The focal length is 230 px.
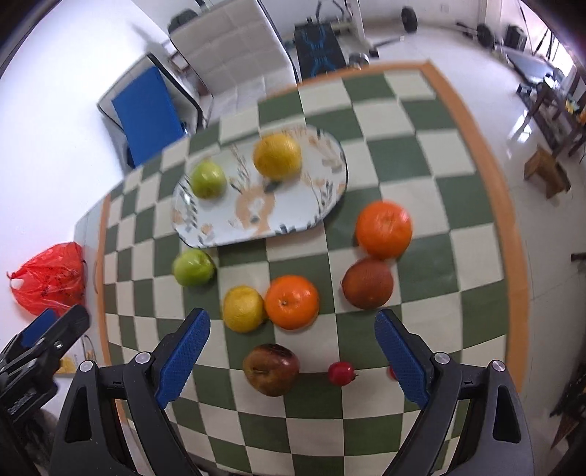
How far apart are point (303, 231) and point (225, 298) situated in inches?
5.11

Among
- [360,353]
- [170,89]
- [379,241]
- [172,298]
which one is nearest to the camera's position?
[379,241]

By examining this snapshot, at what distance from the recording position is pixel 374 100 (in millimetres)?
291

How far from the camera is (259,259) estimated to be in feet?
1.00

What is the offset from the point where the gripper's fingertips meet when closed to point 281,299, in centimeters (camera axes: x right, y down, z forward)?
(-1.2, 1.8, 11.0)

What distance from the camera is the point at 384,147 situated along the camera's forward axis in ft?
0.90

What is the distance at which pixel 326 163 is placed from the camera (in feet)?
0.94

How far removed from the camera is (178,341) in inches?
3.21

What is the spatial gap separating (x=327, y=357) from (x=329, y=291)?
85mm

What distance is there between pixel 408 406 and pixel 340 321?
0.512 feet

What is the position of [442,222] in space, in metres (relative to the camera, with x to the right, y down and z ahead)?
(0.190, -0.032, 0.237)

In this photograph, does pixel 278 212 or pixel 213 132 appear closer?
pixel 278 212

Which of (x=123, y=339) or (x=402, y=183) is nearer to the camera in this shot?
(x=402, y=183)

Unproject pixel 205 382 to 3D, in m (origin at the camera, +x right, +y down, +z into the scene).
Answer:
(-0.139, 0.218, 0.300)

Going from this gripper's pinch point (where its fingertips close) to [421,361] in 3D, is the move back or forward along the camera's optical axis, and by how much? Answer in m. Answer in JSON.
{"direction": "back", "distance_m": 0.062}

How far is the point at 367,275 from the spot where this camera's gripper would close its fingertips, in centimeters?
11.2

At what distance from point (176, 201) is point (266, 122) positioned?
204 millimetres

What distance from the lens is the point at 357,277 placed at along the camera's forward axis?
217 millimetres

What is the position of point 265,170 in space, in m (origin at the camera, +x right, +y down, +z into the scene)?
(-0.032, -0.097, 0.269)

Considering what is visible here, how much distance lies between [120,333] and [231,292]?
37.7 centimetres

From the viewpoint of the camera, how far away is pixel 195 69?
27.40 inches

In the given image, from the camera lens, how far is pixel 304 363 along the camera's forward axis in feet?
0.86

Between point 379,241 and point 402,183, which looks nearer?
point 379,241

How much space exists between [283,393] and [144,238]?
1.277 ft

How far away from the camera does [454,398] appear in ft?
0.15

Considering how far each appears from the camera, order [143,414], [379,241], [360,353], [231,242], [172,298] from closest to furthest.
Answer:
[143,414] < [379,241] < [360,353] < [231,242] < [172,298]

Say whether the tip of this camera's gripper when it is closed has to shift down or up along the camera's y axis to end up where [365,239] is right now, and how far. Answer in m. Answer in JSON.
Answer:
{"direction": "up", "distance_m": 0.046}
